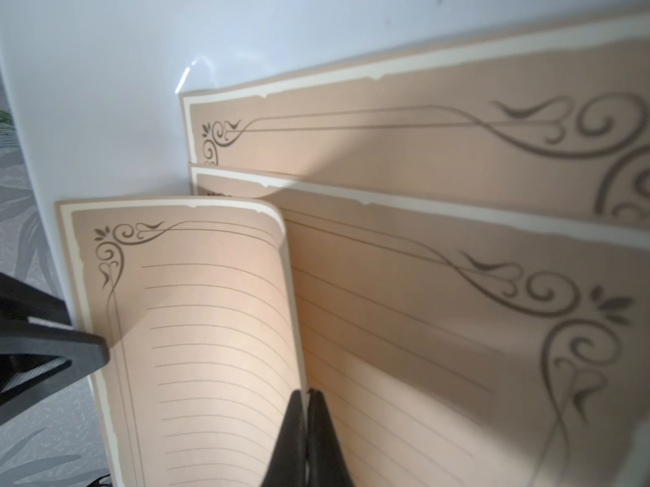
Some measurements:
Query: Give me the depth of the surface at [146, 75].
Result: About 11.8 centimeters
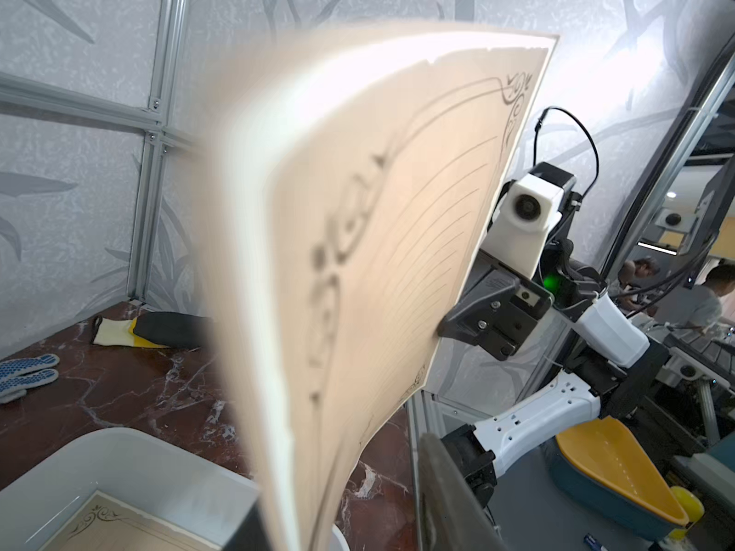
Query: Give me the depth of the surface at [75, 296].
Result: About 63.0 centimeters
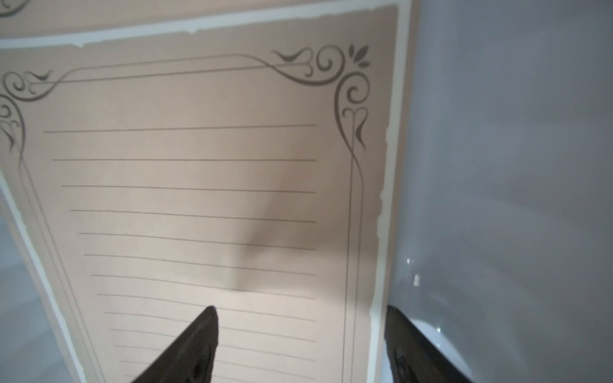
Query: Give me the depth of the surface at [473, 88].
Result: About 6.5 centimeters
